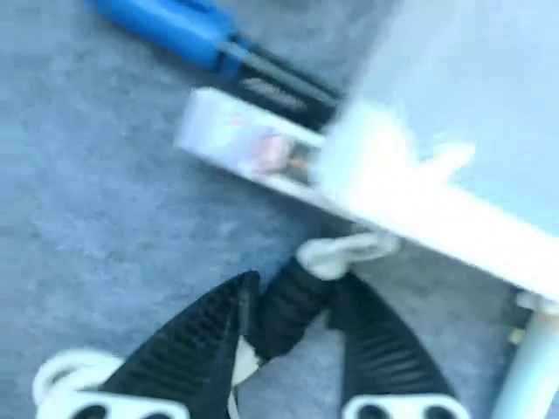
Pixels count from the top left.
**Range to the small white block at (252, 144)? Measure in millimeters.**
92mm.

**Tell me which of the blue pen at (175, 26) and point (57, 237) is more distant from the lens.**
Point (57, 237).

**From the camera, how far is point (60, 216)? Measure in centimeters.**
11.8cm.

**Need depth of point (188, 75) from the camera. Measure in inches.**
4.0in.

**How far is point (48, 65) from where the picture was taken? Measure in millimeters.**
106mm.

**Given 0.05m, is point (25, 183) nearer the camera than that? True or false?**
False.

